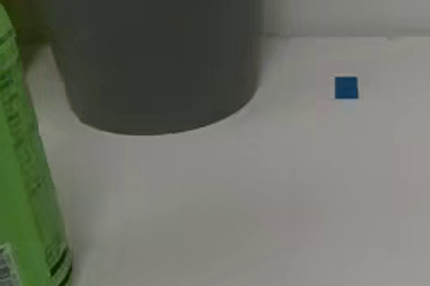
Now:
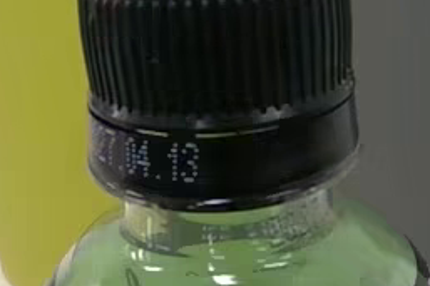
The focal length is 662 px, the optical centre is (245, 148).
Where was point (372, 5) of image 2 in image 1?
out of view
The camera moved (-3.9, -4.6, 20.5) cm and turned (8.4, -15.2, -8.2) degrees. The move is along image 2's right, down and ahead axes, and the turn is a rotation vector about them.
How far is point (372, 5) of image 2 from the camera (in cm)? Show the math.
Match in image 1: out of view, so can't triangulate
Estimated depth ≈ 22.2 cm
